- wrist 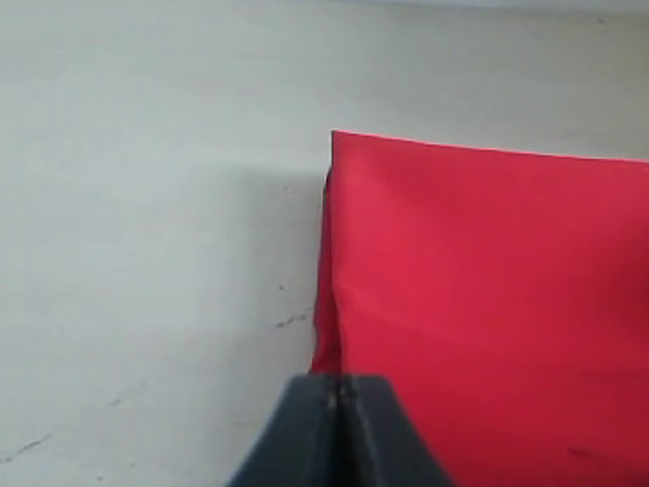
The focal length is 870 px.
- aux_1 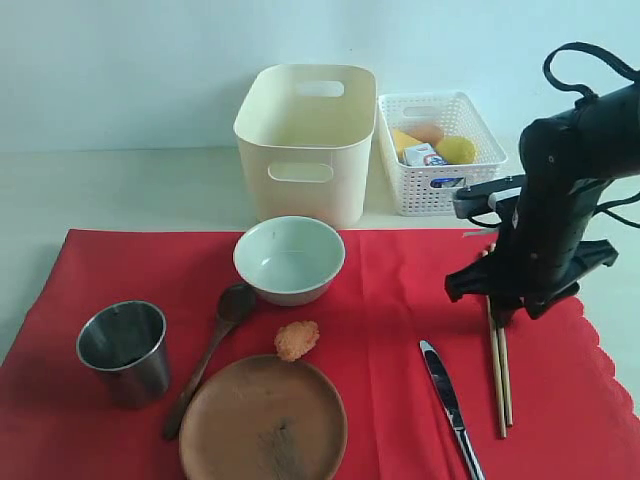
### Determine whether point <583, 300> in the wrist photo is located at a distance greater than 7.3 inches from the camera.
yep

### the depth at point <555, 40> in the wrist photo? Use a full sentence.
Point <555, 40> in the wrist photo appears at a camera distance of 24.3 inches.

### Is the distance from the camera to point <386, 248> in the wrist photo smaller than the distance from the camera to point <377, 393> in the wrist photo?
nope

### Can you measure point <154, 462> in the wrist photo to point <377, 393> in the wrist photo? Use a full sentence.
The 3D distance between point <154, 462> in the wrist photo and point <377, 393> in the wrist photo comes to 9.1 inches.

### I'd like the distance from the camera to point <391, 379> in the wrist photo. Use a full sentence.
Relative to the camera, point <391, 379> in the wrist photo sits at a depth of 13.4 inches.

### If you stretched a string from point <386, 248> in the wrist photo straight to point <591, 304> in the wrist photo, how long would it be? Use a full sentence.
distance from point <386, 248> in the wrist photo to point <591, 304> in the wrist photo is roughly 3.7 inches

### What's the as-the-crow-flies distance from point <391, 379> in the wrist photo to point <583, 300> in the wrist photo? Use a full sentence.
In the real scene, point <391, 379> in the wrist photo and point <583, 300> in the wrist photo are separated by 4.1 inches, point to point.

